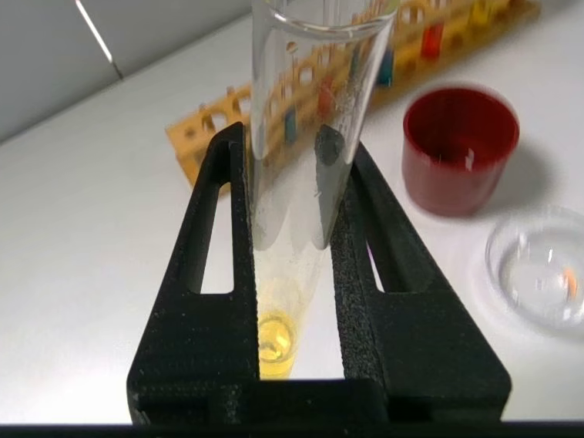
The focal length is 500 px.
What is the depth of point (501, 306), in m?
0.38
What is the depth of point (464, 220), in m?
0.43
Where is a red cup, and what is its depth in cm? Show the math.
Position in the image: (459, 120)
Endpoints: (457, 215), (463, 87)
Apparent span = √((463 − 457)² + (215 − 87)²) = 128 px
Physical span ≈ 10.6 cm
Depth = focal length × physical span / apparent span = 500 × 10.6 / 128 = 41.4 cm
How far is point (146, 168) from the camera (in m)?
0.53
